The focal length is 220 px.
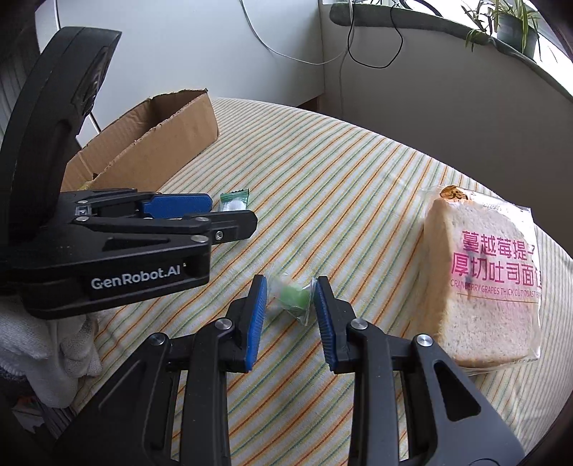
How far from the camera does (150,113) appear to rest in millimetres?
268

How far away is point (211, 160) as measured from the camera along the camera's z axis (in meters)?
0.213

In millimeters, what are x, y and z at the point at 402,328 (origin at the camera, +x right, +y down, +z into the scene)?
(64, 56, 102)

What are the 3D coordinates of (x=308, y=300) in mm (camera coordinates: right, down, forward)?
(11, 40, 114)

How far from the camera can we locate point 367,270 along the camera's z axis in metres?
0.126

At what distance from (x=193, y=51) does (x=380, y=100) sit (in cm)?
47.0

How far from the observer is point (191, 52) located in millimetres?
272

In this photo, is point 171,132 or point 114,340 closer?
point 114,340

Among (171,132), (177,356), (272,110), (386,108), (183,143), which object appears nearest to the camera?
(177,356)

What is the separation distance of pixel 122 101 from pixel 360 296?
402 mm

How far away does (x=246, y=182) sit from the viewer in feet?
0.602

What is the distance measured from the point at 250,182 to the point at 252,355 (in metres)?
0.142

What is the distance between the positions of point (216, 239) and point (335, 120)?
20.3 centimetres

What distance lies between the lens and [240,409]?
8.3 cm

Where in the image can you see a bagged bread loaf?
[483,283]

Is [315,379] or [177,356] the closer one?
[177,356]

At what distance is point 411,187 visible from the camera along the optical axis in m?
0.162

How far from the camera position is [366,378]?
50mm
